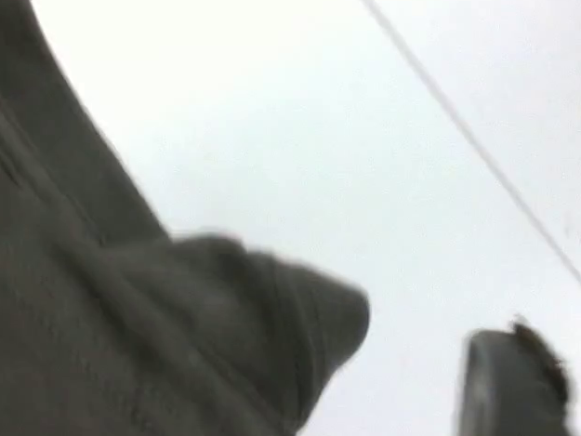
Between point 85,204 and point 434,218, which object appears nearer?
point 85,204

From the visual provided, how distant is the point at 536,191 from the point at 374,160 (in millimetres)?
95

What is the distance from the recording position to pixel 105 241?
213mm

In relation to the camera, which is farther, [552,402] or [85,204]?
[85,204]

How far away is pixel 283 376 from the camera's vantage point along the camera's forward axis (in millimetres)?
214

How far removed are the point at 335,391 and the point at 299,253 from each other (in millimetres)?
38

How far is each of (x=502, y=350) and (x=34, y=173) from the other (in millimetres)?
134

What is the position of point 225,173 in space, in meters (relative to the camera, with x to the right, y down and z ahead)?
(-0.017, -0.012, 0.224)

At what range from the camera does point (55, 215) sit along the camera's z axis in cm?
20.4

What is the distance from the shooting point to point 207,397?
0.205 metres

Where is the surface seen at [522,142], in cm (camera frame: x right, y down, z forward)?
(9.4, -3.0, 33.9)

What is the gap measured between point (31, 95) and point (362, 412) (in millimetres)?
120

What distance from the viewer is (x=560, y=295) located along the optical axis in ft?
1.047

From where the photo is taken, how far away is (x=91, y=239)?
21.0 cm

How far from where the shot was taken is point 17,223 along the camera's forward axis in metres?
0.196

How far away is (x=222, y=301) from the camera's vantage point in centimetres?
21.5

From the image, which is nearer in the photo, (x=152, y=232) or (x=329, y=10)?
(x=152, y=232)

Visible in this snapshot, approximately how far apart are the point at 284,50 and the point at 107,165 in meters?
0.072

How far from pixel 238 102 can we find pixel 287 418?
8.8 cm

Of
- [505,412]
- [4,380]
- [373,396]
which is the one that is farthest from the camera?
[373,396]

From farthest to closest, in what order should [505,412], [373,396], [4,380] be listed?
1. [373,396]
2. [4,380]
3. [505,412]

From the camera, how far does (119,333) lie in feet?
0.667

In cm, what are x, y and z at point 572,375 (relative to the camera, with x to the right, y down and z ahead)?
(10.1, 5.6, 30.6)
